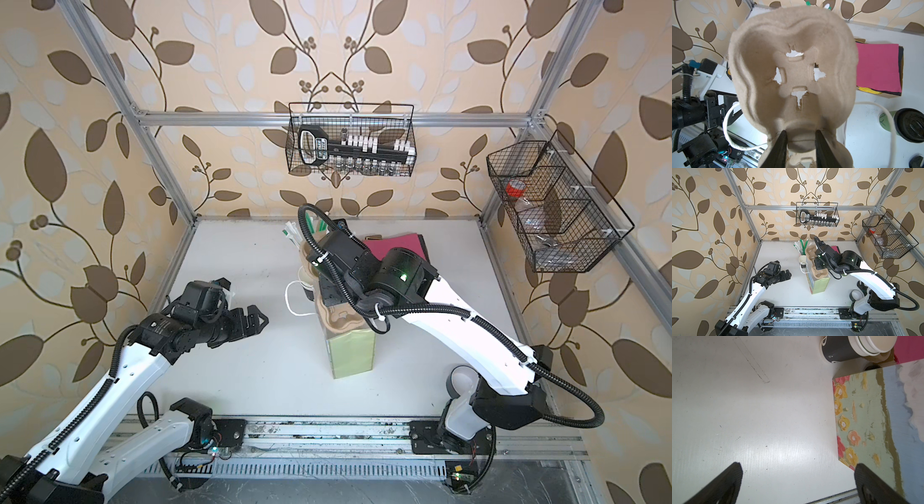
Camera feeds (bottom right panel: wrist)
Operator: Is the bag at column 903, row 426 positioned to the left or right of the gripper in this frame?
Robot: Right
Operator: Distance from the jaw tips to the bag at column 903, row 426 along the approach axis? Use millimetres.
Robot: 78 millimetres
